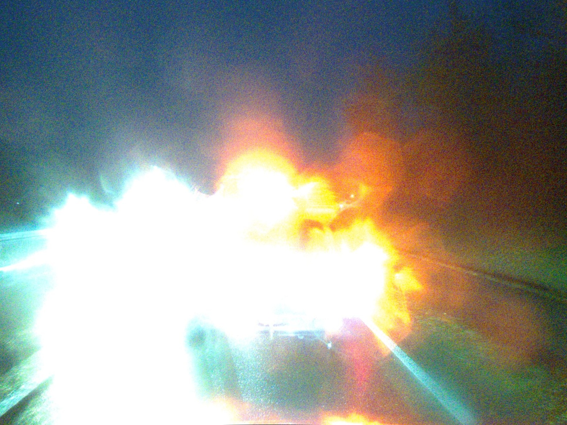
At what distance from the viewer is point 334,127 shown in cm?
524

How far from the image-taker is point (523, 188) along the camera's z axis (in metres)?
19.0

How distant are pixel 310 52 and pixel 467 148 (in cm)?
1993

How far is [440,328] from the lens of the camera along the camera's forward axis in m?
6.91

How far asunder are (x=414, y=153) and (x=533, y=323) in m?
25.4

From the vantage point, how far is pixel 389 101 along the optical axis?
36.5 meters

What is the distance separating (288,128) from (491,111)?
20737mm

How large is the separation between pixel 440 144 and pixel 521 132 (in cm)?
790

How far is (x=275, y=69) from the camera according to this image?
521cm

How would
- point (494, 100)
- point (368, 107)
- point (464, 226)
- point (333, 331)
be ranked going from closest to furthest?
point (333, 331) < point (494, 100) < point (464, 226) < point (368, 107)

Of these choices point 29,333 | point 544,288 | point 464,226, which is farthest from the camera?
point 464,226

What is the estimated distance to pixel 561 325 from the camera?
7.26m

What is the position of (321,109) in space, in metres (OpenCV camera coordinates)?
(0.35, -0.90, 5.27)

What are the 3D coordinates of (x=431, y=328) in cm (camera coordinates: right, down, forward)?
(179, 134, 701)

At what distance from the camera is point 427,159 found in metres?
30.2

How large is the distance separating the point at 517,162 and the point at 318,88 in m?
16.5

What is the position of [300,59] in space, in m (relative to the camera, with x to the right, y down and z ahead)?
(0.16, -1.33, 5.21)

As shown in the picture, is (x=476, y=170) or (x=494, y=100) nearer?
(x=494, y=100)

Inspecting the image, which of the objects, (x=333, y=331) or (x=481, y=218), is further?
(x=481, y=218)

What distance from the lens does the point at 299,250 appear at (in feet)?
17.3

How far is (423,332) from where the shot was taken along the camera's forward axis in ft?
22.8

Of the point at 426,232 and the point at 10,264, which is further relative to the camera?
the point at 426,232

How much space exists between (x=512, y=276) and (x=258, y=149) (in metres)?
10.9
